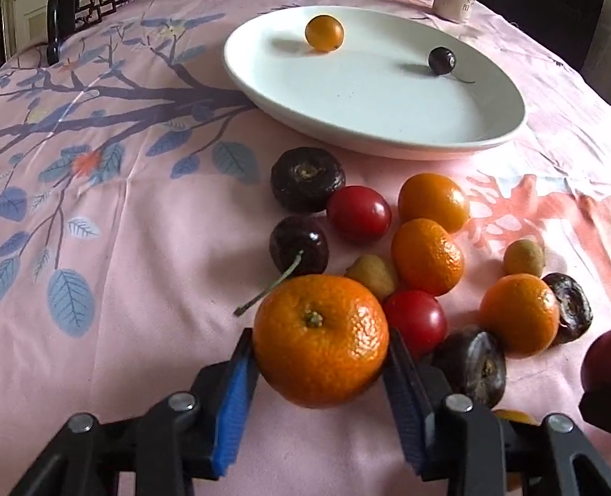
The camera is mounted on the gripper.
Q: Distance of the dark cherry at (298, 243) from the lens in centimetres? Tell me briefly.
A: About 15.4 centimetres from the camera.
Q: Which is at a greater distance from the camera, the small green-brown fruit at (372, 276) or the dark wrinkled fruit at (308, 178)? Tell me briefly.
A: The dark wrinkled fruit, I'd say.
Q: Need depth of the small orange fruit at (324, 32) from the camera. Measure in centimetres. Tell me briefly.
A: Looks like 27.5 centimetres.
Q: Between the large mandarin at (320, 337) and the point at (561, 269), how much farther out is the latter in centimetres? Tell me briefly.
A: About 7.8 centimetres.
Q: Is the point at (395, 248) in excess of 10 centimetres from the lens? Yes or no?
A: Yes.
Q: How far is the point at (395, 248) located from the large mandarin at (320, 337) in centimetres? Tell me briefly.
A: Around 6.9 centimetres.
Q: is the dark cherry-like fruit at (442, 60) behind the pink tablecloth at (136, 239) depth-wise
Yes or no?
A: Yes.
